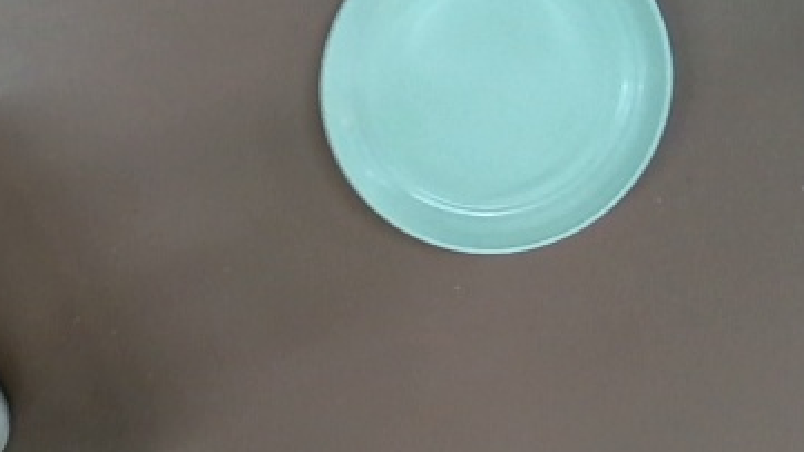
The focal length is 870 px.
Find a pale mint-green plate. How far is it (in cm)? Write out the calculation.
Position in the image: (499, 74)
Edge pixels: (321, 82), (671, 82)
Size in pixels = 671 − 321 = 350 px
Real size ≈ 20.1 cm
Distance = focal length × real size ÷ size in pixels = 870 × 20.1 ÷ 350 = 50.0 cm
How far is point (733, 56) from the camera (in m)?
0.50
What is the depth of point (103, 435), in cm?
62.7
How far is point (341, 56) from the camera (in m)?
0.51
